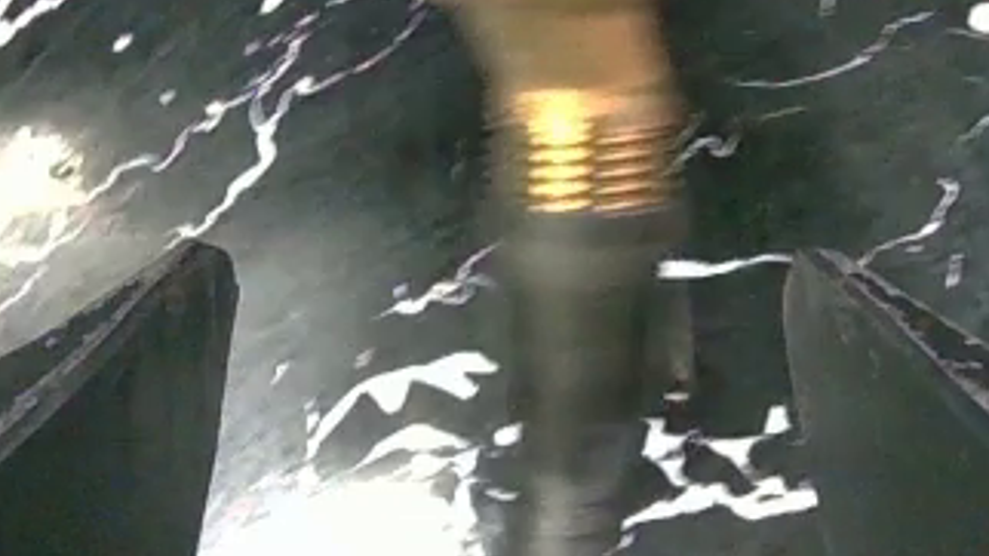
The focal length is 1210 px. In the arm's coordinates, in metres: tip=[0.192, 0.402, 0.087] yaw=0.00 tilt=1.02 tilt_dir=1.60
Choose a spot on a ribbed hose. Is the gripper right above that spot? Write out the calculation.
Ribbed hose: at (575, 268)
Spot straight below the gripper: (501, 271)
Error right in the image ≈ 0.009 m
Error up in the image ≈ 0.000 m
Image right, in the arm's axes = (cos(yaw), sin(yaw)) = (cos(0.00), sin(0.00)) = (1.000, 0.000)
Image up, in the arm's axes = (-sin(yaw), cos(yaw)) = (0.000, 1.000)
Move = error right × image right + error up × image up = 0.009 × (1.000, 0.000) + 0.000 × (0.000, 1.000) = (0.009, 0.000) m
New position = tip + move = (0.192, 0.402) + (0.009, 0.000) = (0.201, 0.402) m
Length of the move = √(0.009² + 0.000²) = 0.009 m
Lined up (within 0.02 m)? 0.009 < 0.02, so yes
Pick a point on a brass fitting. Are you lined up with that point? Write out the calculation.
Brass fitting: at (560, 16)
Spot straight below the gripper: (501, 271)
Error right in the image ≈ 0.007 m
Error up in the image ≈ 0.025 m
Image right, in the arm's axes = (cos(yaw), sin(yaw)) = (cos(0.00), sin(0.00)) = (1.000, 0.000)
Image up, in the arm's axes = (-sin(yaw), cos(yaw)) = (0.000, 1.000)
Move = error right × image right + error up × image up = 0.007 × (1.000, 0.000) + 0.025 × (0.000, 1.000) = (0.007, 0.025) m
New position = tip + move = (0.192, 0.402) + (0.007, 0.025) = (0.199, 0.427) m
Length of the move = √(0.007² + 0.025²) = 0.026 m
Lined up (within 0.02 m)? 0.026 ≥ 0.02, so no
